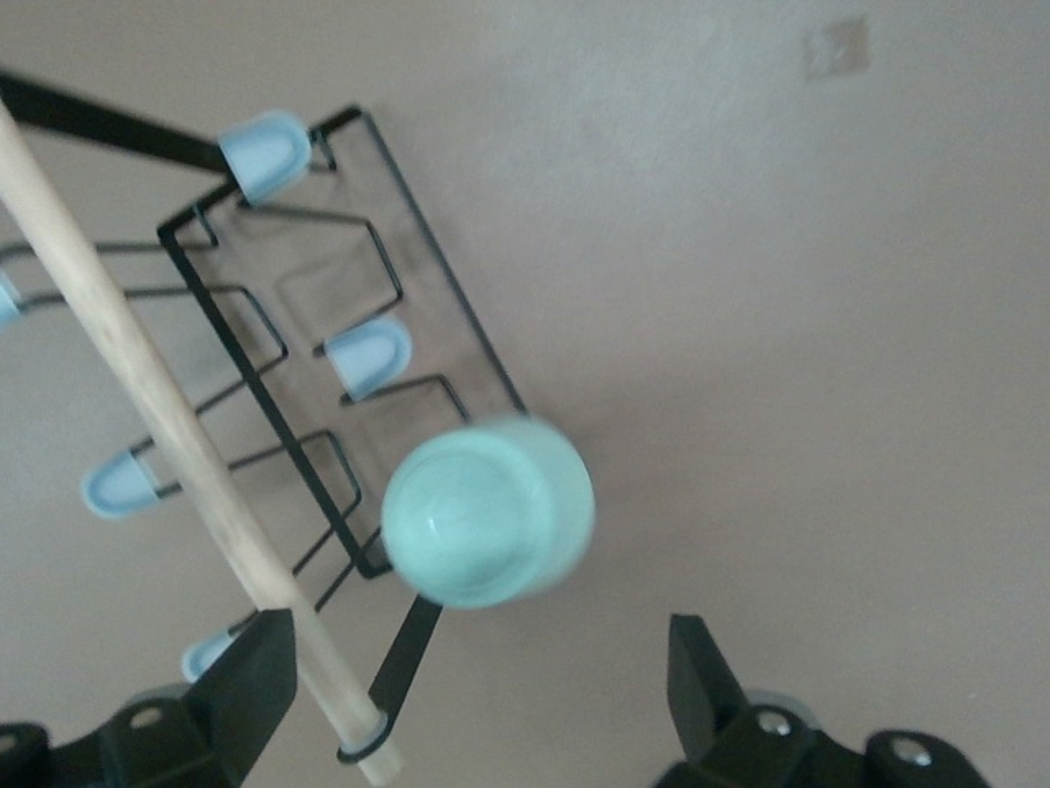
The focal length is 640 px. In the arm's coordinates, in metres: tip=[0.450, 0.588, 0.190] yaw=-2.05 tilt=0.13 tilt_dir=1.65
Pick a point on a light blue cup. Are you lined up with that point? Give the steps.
Light blue cup: at (489, 504)
Going straight down, the gripper lands at: (516, 532)
Offset right in the picture ≈ -0.010 m
Offset up in the picture ≈ 0.010 m
Picture right, in the arm's axes = (cos(yaw), sin(yaw)) = (cos(-2.05), sin(-2.05)) = (-0.461, -0.887)
Picture up, in the arm's axes = (-sin(yaw), cos(yaw)) = (0.887, -0.461)
Move = offset right · picture right + offset up · picture up = -0.010 · (-0.461, -0.887) + 0.010 · (0.887, -0.461) = (0.013, 0.004) m
Target = tip + move = (0.450, 0.588) + (0.013, 0.004) = (0.463, 0.592) m
Distance to move = √(0.013² + 0.004²) = 0.014 m
Lined up (within 0.02 m)? 0.014 < 0.02, so yes
